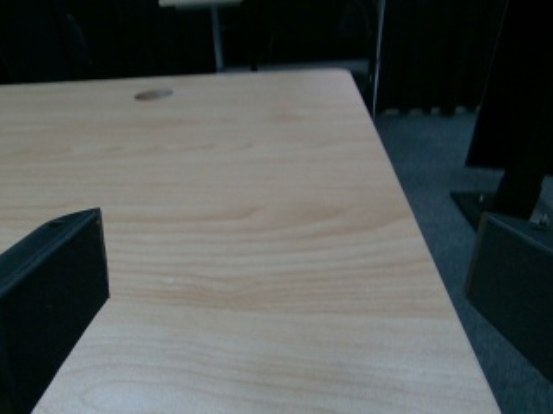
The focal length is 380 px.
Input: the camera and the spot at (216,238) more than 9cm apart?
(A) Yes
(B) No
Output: A
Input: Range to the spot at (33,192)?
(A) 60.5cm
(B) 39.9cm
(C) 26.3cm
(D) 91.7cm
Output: C
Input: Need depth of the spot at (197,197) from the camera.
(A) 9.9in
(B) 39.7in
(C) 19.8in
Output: A
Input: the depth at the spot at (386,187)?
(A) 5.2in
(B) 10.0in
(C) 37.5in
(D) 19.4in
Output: B
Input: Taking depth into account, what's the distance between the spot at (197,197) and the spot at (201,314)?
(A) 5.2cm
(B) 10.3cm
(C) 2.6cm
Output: B
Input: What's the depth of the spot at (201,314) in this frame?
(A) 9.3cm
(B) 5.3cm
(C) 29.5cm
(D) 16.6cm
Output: D
